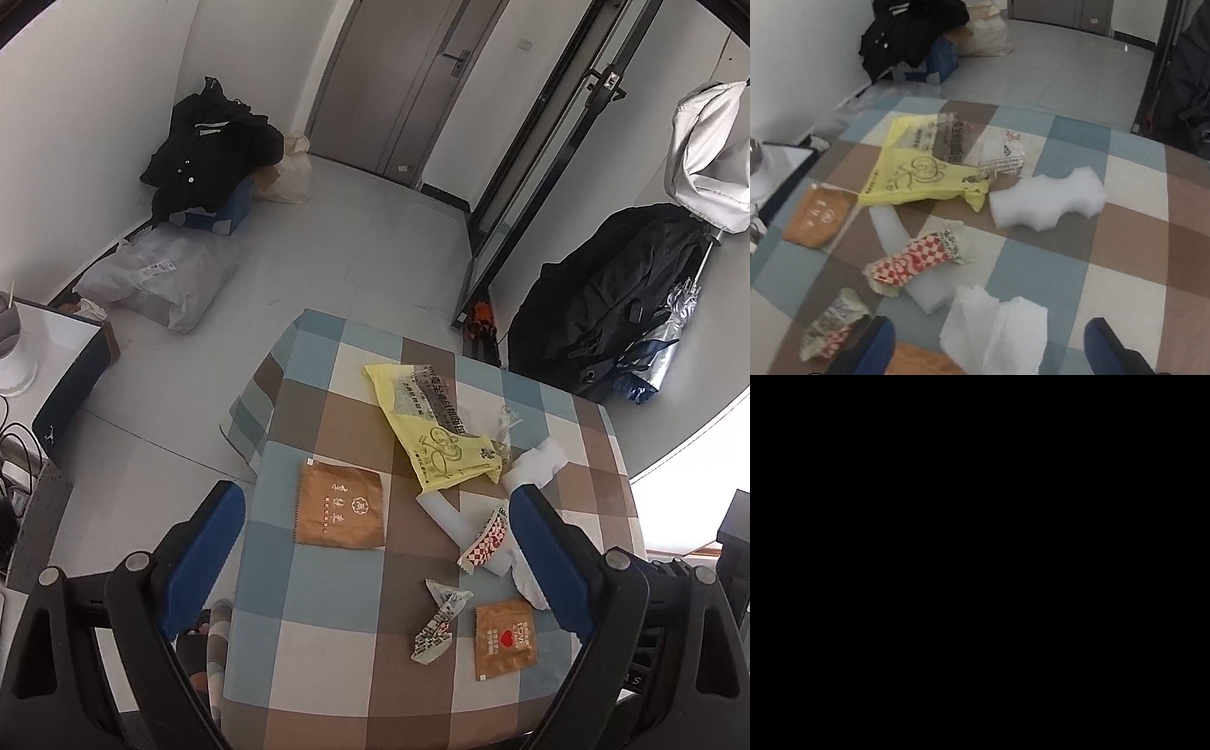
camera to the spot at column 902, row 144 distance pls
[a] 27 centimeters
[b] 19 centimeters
a
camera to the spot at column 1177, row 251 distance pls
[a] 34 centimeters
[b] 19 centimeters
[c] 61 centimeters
b
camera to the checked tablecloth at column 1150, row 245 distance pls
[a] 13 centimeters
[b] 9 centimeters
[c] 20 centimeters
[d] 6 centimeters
c
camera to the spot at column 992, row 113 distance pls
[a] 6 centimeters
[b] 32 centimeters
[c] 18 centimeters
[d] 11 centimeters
b
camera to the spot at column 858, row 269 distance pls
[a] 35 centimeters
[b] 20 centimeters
b
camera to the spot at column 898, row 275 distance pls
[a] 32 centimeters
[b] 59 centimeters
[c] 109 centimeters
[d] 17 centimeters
d
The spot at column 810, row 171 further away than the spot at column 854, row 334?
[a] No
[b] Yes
b
